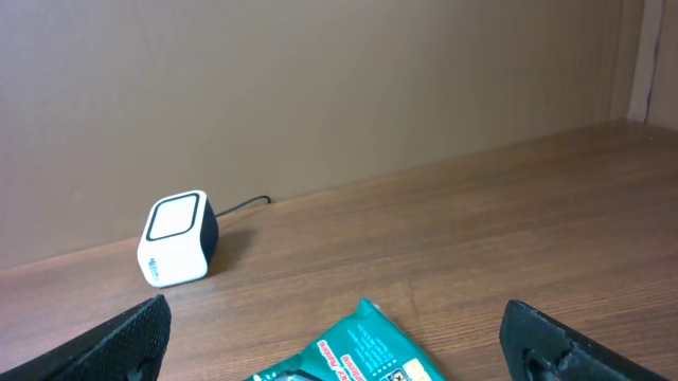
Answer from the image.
From the look of it, the surface at (x=142, y=351) is 82 millimetres from the camera.
Seen from the camera, the surface at (x=361, y=258) lies at a depth of 427 millimetres.
From the viewpoint of this photo, the surface at (x=559, y=341) is 71 millimetres away.
The picture puts the surface at (x=603, y=217) at a depth of 392 millimetres.
